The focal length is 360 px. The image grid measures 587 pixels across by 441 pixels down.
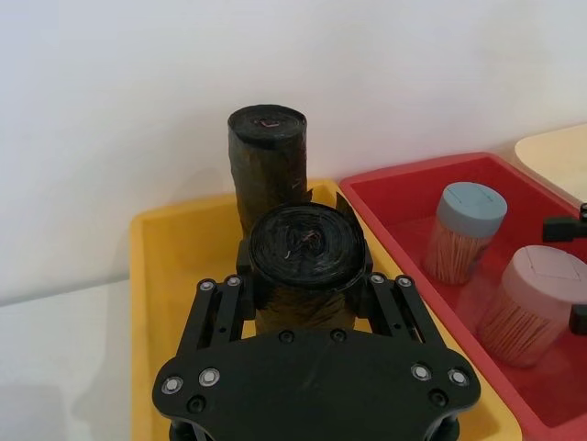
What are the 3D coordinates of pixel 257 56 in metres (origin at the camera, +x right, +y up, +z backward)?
(-0.030, 0.124, -0.283)

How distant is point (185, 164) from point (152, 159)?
0.03 meters

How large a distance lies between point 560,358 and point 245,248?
26.2 cm

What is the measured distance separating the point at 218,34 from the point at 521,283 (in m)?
0.27

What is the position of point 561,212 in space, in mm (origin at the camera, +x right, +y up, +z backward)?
(233, 2, -313)

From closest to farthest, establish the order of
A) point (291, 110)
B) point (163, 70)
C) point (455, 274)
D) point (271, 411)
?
point (271, 411), point (291, 110), point (163, 70), point (455, 274)

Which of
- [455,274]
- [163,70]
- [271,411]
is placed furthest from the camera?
[455,274]

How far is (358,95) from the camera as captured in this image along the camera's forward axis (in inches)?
13.12

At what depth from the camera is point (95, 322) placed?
0.29 meters

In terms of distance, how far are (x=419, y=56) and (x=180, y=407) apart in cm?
34.8

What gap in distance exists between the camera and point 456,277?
12.55 inches

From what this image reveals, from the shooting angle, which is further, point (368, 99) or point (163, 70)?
point (368, 99)

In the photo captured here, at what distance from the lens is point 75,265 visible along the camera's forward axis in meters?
0.31

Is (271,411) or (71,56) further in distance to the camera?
(71,56)

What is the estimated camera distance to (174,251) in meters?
0.32

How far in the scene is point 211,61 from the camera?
0.27 m

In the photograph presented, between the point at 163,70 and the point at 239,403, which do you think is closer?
the point at 239,403

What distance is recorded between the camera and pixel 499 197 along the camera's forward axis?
295mm

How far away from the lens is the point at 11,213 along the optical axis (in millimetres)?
270

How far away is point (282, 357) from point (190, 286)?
227mm

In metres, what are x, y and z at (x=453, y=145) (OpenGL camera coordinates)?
(0.180, 0.079, -0.409)

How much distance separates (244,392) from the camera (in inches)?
3.92

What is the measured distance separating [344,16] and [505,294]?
9.63 inches
